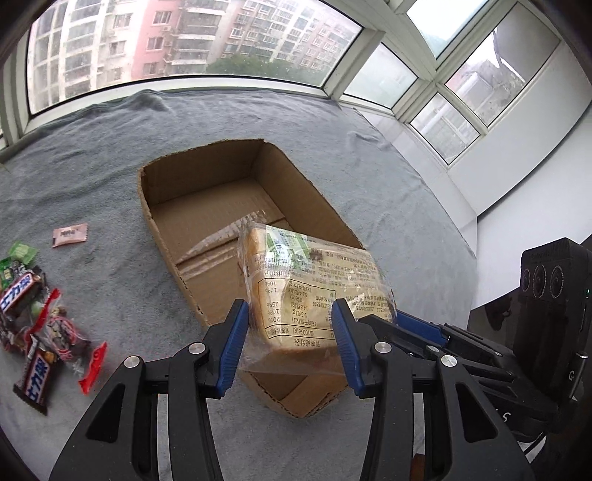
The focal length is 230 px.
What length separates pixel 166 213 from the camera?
22.3cm

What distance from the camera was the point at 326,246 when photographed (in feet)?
0.522

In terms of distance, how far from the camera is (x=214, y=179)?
0.853 ft

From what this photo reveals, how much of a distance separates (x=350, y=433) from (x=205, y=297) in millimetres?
221

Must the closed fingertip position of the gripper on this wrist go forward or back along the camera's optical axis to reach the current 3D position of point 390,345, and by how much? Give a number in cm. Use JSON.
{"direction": "back", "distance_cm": 5.2}

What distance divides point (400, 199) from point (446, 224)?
9.72 inches

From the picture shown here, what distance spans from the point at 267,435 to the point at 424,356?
0.535ft

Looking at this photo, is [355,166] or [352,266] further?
[355,166]

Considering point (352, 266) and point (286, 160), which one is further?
point (286, 160)

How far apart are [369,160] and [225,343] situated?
21.94 inches

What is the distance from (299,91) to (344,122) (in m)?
0.167

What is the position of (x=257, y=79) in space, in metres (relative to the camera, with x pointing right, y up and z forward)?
(-0.091, 0.443, 0.482)

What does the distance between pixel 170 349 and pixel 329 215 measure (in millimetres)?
215

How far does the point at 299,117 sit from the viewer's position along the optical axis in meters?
0.487

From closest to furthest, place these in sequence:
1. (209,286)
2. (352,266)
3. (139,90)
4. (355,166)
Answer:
(352,266) → (209,286) → (139,90) → (355,166)

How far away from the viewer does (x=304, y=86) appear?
23.55 inches

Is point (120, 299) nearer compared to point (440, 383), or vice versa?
point (440, 383)

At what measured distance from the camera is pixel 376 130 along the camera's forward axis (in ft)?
2.349

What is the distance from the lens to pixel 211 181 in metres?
0.259

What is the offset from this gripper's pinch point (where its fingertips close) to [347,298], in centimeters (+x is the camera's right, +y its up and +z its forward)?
(3.6, 0.1, 1.1)

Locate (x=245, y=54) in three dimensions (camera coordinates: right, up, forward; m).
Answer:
(-0.111, 0.460, 0.393)

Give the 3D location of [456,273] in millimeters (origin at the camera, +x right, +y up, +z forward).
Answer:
(423, -71, 471)

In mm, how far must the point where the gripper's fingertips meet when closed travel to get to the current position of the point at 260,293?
23

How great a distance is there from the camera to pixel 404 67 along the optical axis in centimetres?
73.2

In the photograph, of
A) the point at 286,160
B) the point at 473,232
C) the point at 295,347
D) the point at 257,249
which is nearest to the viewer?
the point at 295,347

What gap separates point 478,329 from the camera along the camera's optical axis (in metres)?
0.376

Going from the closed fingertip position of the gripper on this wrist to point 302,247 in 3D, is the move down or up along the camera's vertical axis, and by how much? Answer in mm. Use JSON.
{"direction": "up", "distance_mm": 34}
